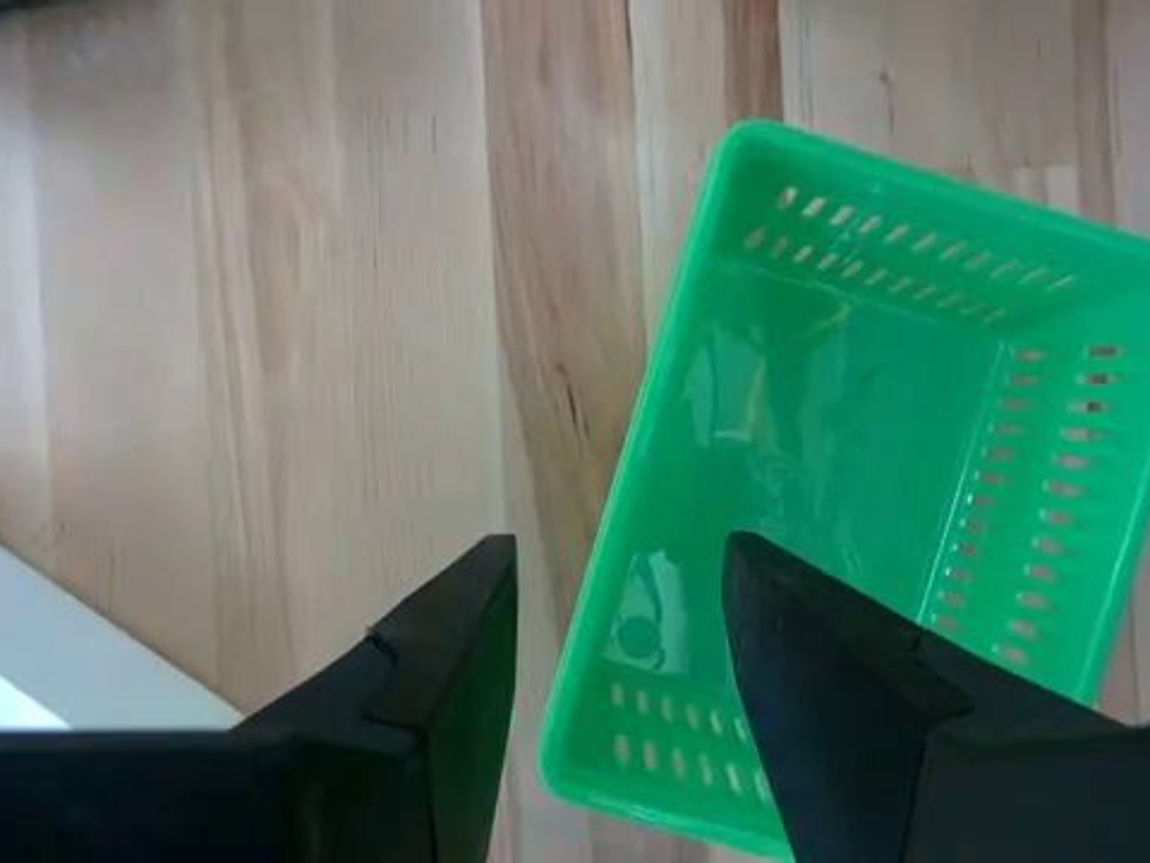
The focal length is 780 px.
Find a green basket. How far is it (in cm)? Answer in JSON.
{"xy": [914, 396], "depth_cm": 22.4}
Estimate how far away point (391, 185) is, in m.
0.226
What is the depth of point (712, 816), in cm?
17.1
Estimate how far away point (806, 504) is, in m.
0.225
